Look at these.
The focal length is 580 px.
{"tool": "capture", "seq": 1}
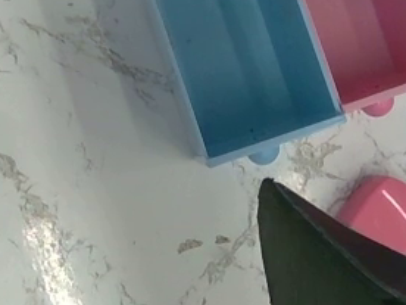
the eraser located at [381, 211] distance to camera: 368 mm
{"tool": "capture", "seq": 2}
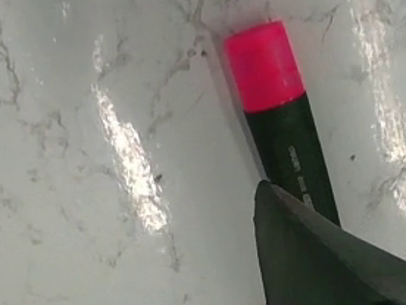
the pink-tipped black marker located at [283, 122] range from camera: 251 mm
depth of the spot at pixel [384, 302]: 80 mm
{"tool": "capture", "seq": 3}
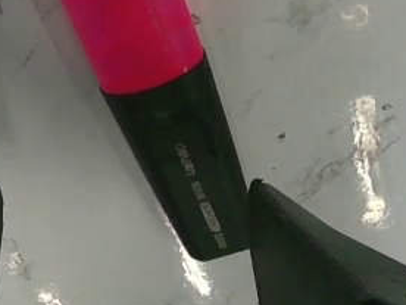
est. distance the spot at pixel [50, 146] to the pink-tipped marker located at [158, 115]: 40 mm
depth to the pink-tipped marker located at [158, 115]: 142 mm
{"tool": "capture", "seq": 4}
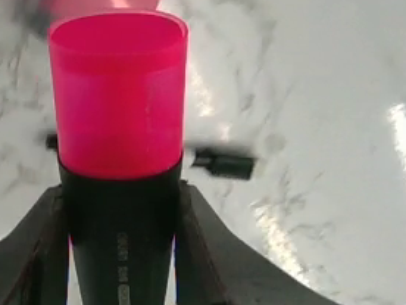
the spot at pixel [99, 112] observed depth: 108 mm
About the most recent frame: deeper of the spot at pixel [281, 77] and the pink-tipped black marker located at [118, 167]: the spot at pixel [281, 77]
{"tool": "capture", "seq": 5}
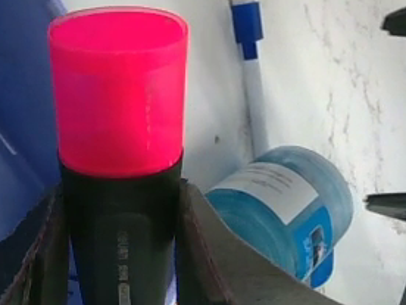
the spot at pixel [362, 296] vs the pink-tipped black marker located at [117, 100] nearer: the pink-tipped black marker located at [117, 100]
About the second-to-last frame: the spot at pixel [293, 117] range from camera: 311 mm
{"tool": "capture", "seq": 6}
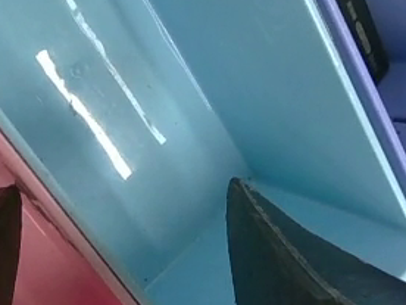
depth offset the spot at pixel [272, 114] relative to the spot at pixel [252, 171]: -34 mm
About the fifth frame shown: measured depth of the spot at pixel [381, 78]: 531 mm
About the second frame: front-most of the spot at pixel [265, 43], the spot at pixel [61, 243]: the spot at pixel [265, 43]
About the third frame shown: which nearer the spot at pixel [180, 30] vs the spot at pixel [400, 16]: the spot at pixel [180, 30]
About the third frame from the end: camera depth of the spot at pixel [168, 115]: 114 mm
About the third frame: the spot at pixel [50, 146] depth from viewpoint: 163 mm
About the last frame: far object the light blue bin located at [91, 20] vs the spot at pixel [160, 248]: the spot at pixel [160, 248]
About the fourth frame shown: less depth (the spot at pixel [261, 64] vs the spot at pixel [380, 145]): the spot at pixel [261, 64]
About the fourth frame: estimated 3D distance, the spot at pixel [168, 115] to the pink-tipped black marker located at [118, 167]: 15 mm
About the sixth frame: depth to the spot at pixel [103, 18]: 182 mm
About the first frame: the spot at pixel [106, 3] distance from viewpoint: 359 mm
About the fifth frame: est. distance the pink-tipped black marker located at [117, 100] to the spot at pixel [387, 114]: 475 mm
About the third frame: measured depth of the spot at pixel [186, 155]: 153 mm
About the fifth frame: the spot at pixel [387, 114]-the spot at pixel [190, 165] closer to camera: the spot at pixel [190, 165]
